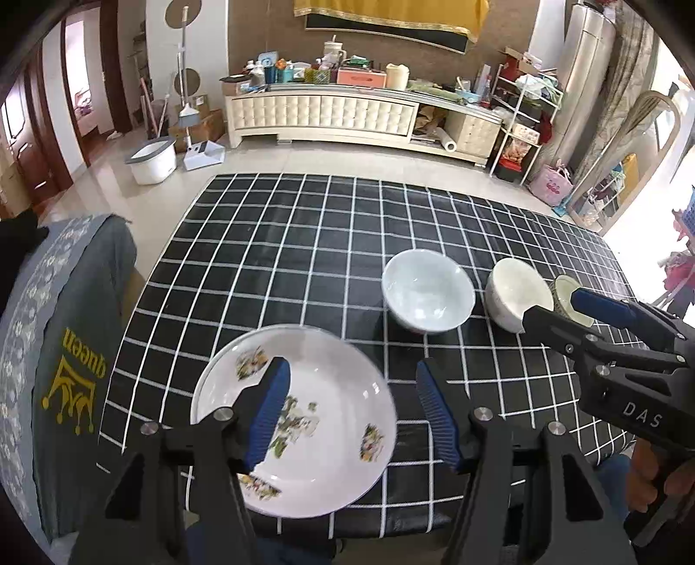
> Which is closest to the camera between the table at (x=277, y=260) and the flowered plate at (x=321, y=435)?
the flowered plate
> Which is closest to the camera between the point at (x=395, y=67) and the point at (x=292, y=432)?
the point at (x=292, y=432)
> Which is closest to the camera between the point at (x=468, y=369) and the point at (x=247, y=149)?
the point at (x=468, y=369)
> Which is closest to the camera between the point at (x=180, y=158) and the point at (x=157, y=300)?
the point at (x=157, y=300)
> The point at (x=402, y=94) is how far from the camera?
119.4 cm
> The table at (x=277, y=260) from the flowered plate at (x=321, y=435), distance?
24.1 cm
